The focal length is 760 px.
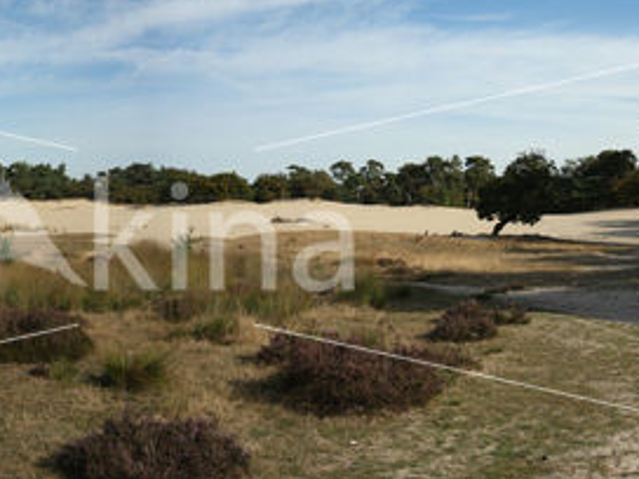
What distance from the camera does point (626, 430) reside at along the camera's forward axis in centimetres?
790

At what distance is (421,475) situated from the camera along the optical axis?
6.77m

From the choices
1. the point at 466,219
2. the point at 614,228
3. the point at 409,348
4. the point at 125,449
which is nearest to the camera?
the point at 125,449

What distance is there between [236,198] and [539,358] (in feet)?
216

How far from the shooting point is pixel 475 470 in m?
6.89

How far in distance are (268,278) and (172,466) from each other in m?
13.8

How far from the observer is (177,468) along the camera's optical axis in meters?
6.05

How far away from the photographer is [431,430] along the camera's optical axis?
26.4 ft

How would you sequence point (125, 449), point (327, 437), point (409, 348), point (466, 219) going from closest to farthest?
point (125, 449)
point (327, 437)
point (409, 348)
point (466, 219)

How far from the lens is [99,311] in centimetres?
1433

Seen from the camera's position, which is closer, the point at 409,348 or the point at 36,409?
the point at 36,409

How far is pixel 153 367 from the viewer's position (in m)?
9.25

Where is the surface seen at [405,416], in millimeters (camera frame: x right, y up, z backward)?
(867, -1891, -8500)

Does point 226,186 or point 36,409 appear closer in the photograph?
point 36,409

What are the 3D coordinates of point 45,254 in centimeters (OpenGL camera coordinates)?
(-791, -45, -2116)

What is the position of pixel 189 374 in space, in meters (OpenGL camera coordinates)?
(-1.70, -1.76, -9.80)

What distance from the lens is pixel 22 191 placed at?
69.7m

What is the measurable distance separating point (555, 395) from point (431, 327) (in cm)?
492

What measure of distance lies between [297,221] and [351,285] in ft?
127

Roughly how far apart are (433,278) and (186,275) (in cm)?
923

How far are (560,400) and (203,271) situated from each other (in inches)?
417

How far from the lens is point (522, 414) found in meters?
8.65

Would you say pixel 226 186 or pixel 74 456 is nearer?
pixel 74 456
